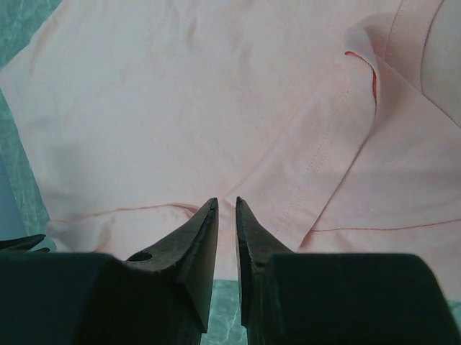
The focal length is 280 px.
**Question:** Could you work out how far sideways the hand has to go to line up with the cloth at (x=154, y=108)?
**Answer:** My estimate is 8 centimeters to the left.

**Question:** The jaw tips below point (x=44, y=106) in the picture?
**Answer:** Yes.

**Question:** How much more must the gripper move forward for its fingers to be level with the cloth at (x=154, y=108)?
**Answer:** Still 16 centimeters.

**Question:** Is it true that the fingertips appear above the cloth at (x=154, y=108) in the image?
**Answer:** No.

